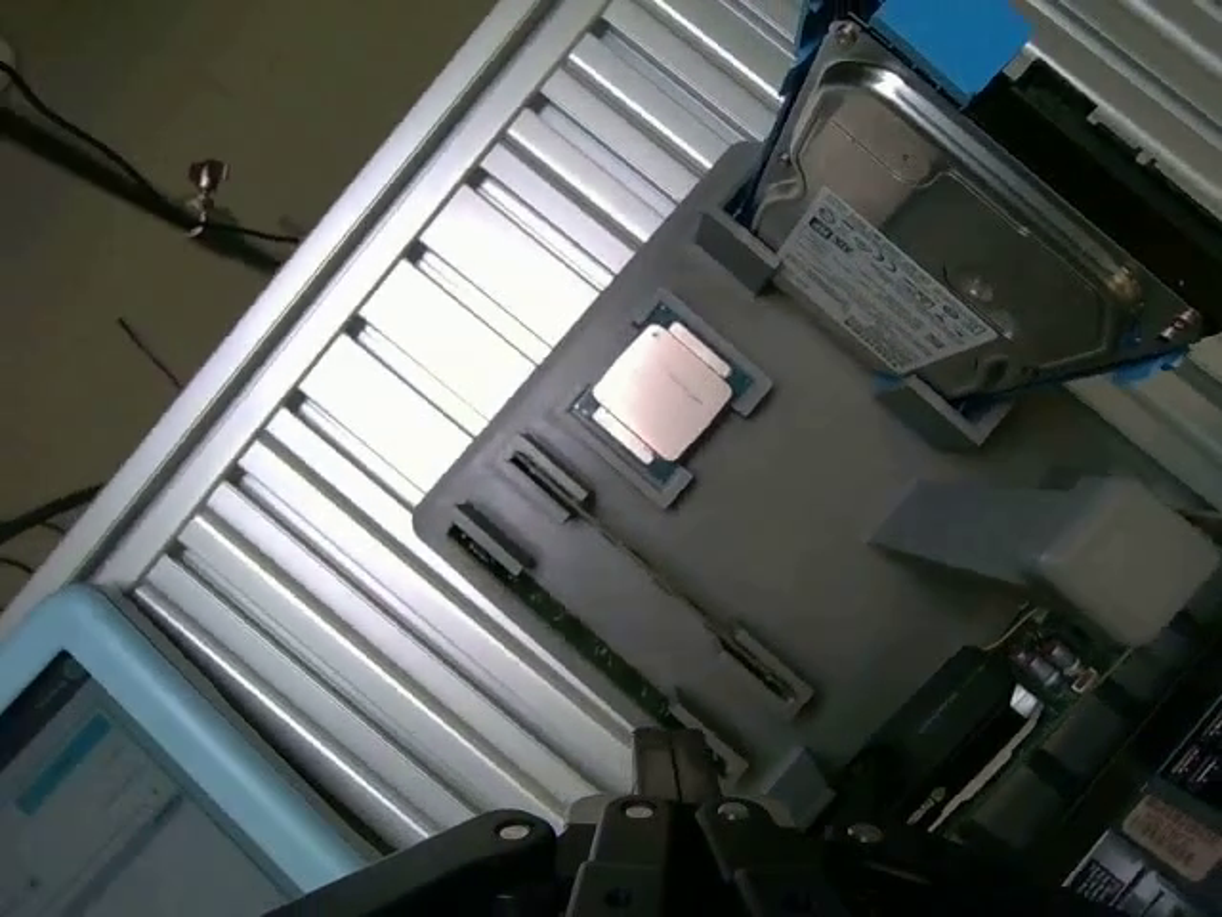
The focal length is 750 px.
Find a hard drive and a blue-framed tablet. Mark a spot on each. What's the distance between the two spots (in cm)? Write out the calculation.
Hard drive: pixel (948, 266), depth ~ 19.0 cm
Blue-framed tablet: pixel (142, 803), depth ~ 27.9 cm
Gap across the image ~ 31.6 cm
Depth gap = 27.9 - 19.0 = 8.9 cm
Total distance = sqrt(gap across the image**2 + depth gap**2) = sqrt(31.6**2 + 8.9**2) = 32.8 cm
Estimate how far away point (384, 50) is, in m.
0.955
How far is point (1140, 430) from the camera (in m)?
0.301
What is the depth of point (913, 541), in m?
0.256
